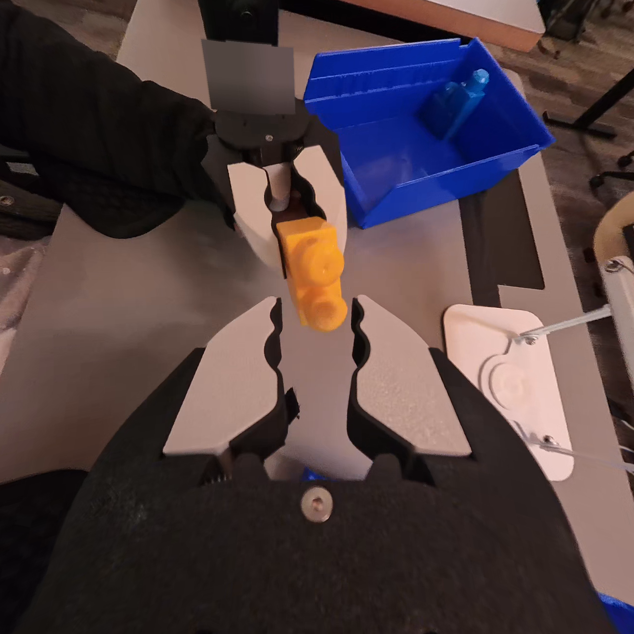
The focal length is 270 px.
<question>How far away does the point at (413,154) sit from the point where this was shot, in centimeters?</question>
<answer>Roughly 46.0cm.</answer>
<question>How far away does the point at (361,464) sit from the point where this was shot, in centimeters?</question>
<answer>Roughly 30.6cm.</answer>
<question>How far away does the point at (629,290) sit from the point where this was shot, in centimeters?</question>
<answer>Roughly 22.0cm.</answer>
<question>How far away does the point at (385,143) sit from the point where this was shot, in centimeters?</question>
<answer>Roughly 45.4cm.</answer>
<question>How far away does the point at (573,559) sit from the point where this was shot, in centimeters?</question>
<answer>Roughly 4.6cm.</answer>
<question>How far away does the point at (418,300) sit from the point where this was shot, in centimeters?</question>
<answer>Roughly 38.1cm.</answer>
